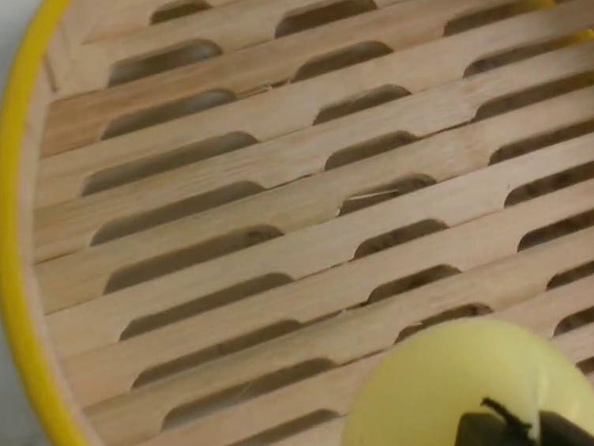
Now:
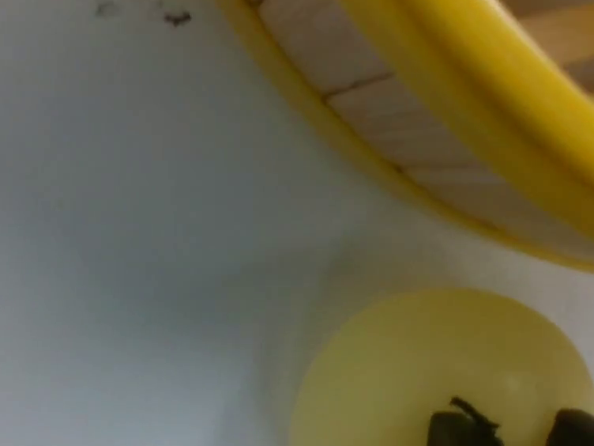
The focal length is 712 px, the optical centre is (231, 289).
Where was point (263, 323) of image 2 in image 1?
out of view
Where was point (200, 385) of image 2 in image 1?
out of view
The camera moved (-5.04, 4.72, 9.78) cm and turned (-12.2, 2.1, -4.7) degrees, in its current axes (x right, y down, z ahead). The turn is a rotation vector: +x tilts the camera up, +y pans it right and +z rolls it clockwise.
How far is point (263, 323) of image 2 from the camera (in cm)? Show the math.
In image 1: out of view, so can't triangulate
Depth by eye ≈ 14.0 cm
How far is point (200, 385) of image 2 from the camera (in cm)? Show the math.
In image 1: out of view, so can't triangulate
Depth by eye ≈ 14.0 cm
